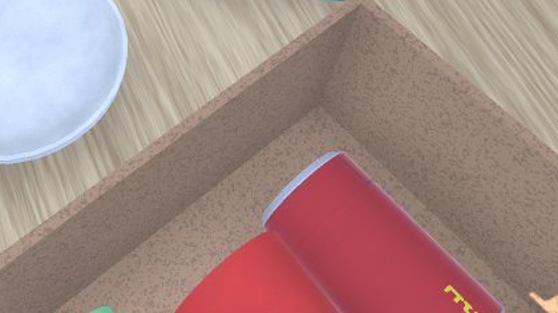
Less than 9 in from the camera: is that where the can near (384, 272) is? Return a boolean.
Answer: false
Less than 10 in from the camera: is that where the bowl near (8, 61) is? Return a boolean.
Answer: false
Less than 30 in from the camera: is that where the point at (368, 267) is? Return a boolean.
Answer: true
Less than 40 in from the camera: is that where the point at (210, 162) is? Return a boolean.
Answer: true
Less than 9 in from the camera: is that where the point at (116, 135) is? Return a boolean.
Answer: false
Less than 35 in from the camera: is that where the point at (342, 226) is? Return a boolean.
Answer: true
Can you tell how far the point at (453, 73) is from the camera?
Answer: Its depth is about 13.8 in.
